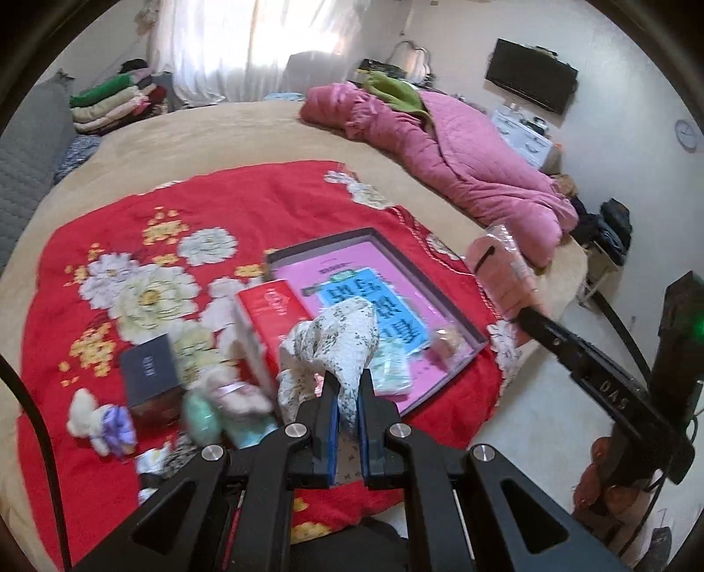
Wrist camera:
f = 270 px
Give a pixel on the pink quilt, and its distance along the optical axis in inches.
column 462, row 163, 28.3 inches
How much more distant from the viewpoint is the red flower blanket seen at column 264, row 211 than point column 236, row 316?
About 9.4 inches further away.
Tell me how far into the scene point column 221, row 210 sits, measured from the camera.
Its depth is about 19.5 inches.
distance from camera to the dark box?
It's roughly 8.8 inches from the lens.
Who's farther from the camera here, the red box or point column 126, row 299?
Point column 126, row 299 is deeper.
